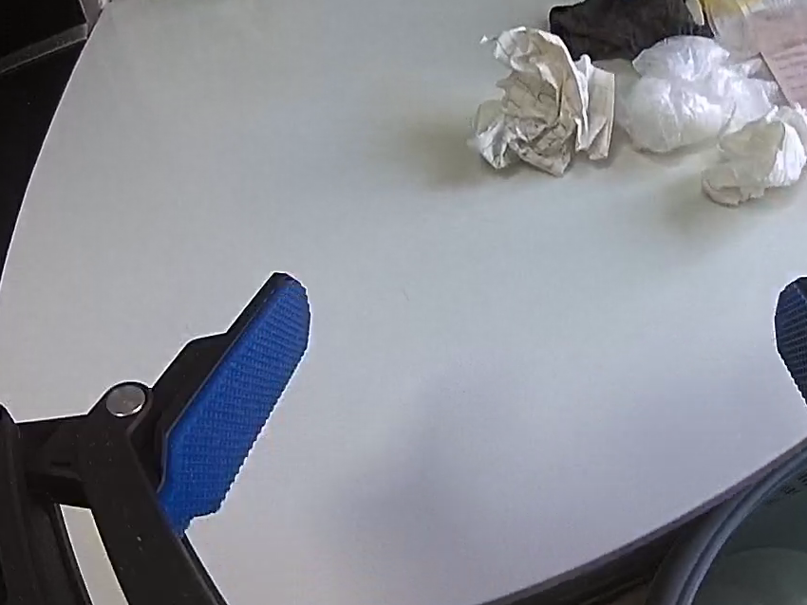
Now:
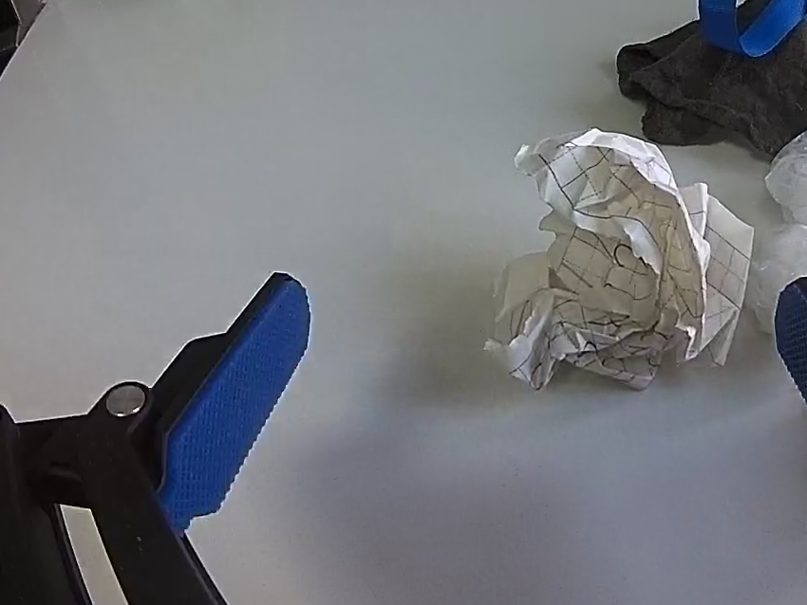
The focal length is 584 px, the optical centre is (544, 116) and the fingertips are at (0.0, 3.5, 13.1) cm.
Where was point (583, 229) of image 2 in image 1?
[516, 71]
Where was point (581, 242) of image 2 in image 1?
[518, 86]
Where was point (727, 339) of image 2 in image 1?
[606, 138]
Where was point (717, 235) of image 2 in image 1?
[596, 84]
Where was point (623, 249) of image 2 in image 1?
[539, 87]
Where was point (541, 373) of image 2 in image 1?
[499, 155]
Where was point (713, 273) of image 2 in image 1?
[594, 102]
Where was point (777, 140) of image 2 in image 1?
[645, 46]
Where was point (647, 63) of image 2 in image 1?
[565, 11]
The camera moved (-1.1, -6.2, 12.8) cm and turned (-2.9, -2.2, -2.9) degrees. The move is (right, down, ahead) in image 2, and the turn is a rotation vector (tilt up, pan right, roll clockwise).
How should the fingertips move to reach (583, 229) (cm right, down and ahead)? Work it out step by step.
Match in image 1: (516, 71)
Lens distortion: small
With the camera's turn undone = (516, 71) rotated by (2.9, 2.2, 2.9) degrees = (541, 40)
Shift in y = 40 - 229 = -189 px
Pixels from centre = 40 - 116 = -76 px
Depth = (focal length × move down - pixels from centre × move ahead) / shift = (584 × (-6.2) - (-76) × 12.8) / (-189) = (-3620.8 - (-972.8)) / (-189) = -2648 / (-189) = 14.0 cm
Right of the camera = (x - centre x) × depth / focal length = (583 - 544) × 14.0 / 584 = 0.9 cm
Down from the camera = (y - centre y) × depth / focal length = (229 - 116) × 14.0 / 584 = 2.7 cm
From the fingertips = (right, down, depth) - fingertips = (0.9, 2.7, 14.0) - (0.0, 3.5, 13.1) = (0.9, -0.8, 0.9) cm
Would the fingertips close on that exact spot? maybe
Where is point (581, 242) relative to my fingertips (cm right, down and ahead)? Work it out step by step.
Match in image 1: (518, 86)
Lens distortion: small
With the camera's turn undone = (518, 86) rotated by (2.9, 2.2, 2.9) degrees = (543, 56)
Shift in y = 56 - 242 = -186 px
Pixels from centre = 56 - 116 = -60 px
Depth = (focal length × move down - pixels from centre × move ahead) / shift = (584 × (-6.2) - (-60) × 12.8) / (-186) = (-3620.8 - (-768)) / (-186) = -2852.8 / (-186) = 15.3 cm
Right of the camera = (x - centre x) × depth / focal length = (581 - 544) × 15.3 / 584 = 1.0 cm
Down from the camera = (y - centre y) × depth / focal length = (242 - 116) × 15.3 / 584 = 3.3 cm
From the fingertips = (right, down, depth) - fingertips = (1.0, 3.3, 15.3) - (0.0, 3.5, 13.1) = (1.0, -0.2, 2.2) cm
Would the fingertips close on that exact spot? no
